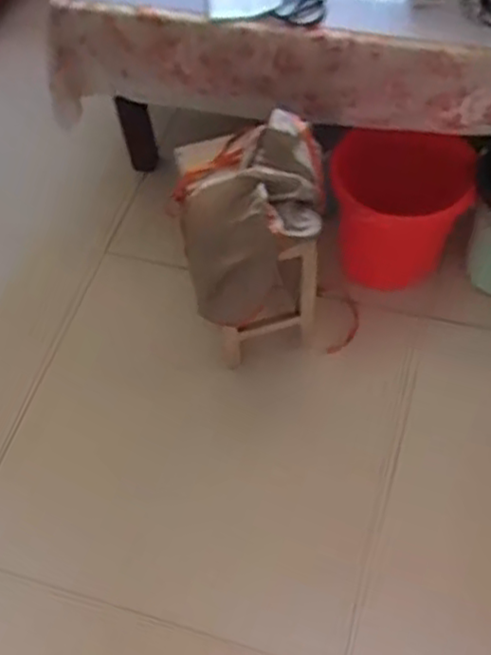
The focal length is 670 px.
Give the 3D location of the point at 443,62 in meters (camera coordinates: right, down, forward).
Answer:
(0.374, -0.494, 1.354)

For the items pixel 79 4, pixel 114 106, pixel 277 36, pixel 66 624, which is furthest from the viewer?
pixel 114 106

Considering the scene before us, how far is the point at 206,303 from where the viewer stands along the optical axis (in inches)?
52.86

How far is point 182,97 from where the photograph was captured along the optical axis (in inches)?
63.31

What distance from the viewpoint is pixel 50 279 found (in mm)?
1776

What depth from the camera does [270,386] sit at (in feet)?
5.374

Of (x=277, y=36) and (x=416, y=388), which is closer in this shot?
(x=277, y=36)

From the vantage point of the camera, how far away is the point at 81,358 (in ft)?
6.322

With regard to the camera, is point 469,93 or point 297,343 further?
point 297,343

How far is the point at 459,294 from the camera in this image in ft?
4.875

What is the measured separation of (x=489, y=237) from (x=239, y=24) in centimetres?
67.2

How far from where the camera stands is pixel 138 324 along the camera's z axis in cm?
189.2

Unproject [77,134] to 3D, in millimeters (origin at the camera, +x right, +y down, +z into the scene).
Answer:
(-441, -498, 1848)

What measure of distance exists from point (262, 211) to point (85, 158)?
2.948 ft

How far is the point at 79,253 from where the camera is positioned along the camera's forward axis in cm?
173.8

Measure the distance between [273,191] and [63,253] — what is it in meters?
0.727

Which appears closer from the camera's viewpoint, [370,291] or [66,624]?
[66,624]

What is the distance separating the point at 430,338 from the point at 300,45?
66.7cm

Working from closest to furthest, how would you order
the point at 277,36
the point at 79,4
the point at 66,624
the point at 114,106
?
the point at 66,624 → the point at 277,36 → the point at 79,4 → the point at 114,106

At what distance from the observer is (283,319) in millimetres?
1420

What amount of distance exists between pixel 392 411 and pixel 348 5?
0.896 metres

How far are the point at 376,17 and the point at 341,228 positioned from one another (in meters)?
0.437

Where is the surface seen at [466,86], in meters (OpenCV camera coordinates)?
(0.418, -0.448, 1.346)
